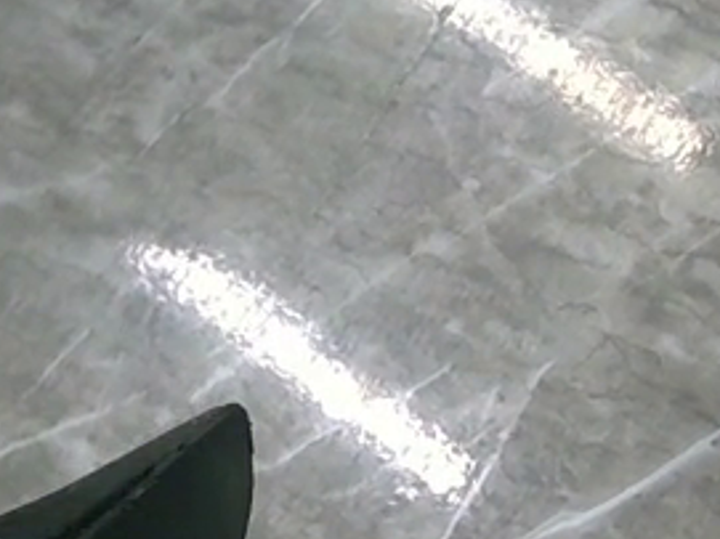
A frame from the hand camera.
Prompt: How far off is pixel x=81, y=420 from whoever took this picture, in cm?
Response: 30.8 cm

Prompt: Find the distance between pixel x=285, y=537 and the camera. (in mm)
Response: 284 mm

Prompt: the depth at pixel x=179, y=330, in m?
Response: 0.300 m

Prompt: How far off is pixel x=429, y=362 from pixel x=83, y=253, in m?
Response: 0.106 m

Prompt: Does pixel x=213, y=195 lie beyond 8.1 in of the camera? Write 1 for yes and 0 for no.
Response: 1

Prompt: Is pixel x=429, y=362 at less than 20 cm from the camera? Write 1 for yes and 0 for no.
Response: 0

